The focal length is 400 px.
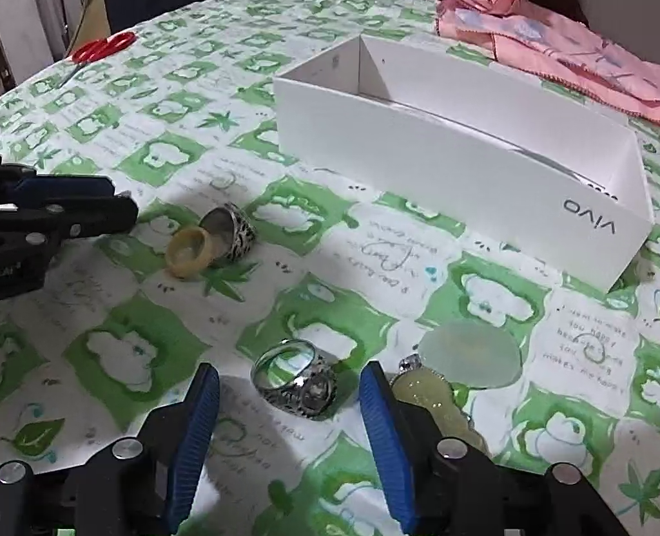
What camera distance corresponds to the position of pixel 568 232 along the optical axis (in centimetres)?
14.7

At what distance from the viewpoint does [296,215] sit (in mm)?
177

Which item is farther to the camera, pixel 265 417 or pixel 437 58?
pixel 437 58

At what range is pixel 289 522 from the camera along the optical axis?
9.5 cm

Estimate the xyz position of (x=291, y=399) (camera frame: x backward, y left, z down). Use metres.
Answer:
(-0.111, 0.011, 0.038)

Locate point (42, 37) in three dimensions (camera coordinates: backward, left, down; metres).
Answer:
(-1.708, 1.780, -1.510)

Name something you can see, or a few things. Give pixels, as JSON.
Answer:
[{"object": "silver ring", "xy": [295, 387]}]

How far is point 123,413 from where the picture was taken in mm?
113

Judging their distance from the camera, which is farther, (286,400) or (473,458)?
(286,400)

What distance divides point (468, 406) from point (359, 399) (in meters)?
0.04

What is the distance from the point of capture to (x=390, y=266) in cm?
15.8

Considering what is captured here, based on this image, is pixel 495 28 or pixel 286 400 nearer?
pixel 286 400

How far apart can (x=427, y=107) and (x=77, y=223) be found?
0.22 m

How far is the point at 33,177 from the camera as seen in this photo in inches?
5.65

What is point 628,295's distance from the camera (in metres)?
0.15

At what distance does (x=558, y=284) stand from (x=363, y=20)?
0.39 m

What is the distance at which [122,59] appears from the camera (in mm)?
346

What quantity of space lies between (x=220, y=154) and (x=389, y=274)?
12.0 centimetres
